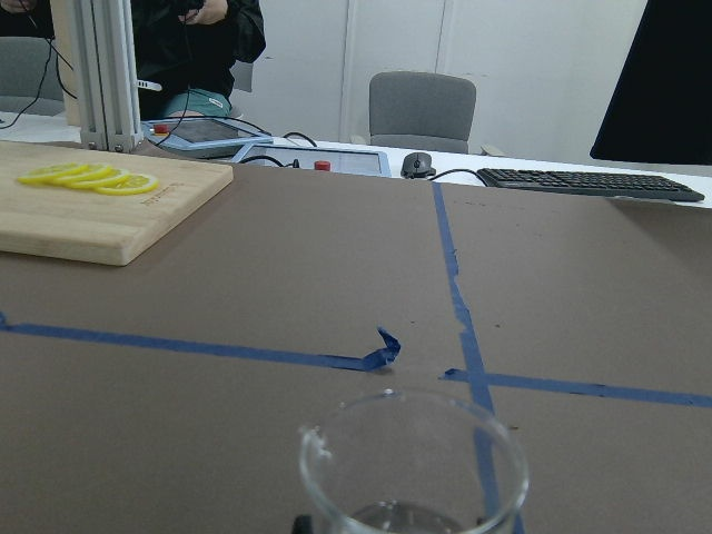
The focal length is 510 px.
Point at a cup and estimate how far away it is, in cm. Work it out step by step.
Pixel: (404, 462)
Edges: (299, 461), (524, 461)
Size in pixels = 524 − 299 = 225 px
Actual size ≈ 9.8 cm
Distance from the camera = focal length × actual size ÷ size in pixels = 510 × 9.8 ÷ 225 = 22.2 cm
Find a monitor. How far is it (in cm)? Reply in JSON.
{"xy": [659, 116], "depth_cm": 66.4}
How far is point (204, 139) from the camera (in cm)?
108.4
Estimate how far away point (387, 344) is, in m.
0.289
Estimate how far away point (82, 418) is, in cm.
23.0
